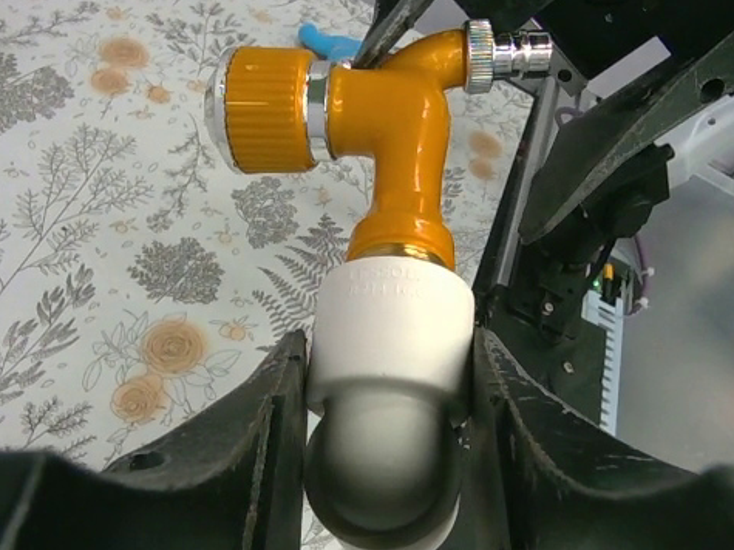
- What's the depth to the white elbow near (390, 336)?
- Looks like 12.3cm.
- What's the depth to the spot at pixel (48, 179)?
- Looks like 44.2cm.
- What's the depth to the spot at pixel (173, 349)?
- Looks like 40.3cm.
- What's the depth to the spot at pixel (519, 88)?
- Looks like 76.4cm.
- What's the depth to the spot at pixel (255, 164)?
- Looks like 17.9cm.
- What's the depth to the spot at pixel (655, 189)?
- Looks like 44.9cm.
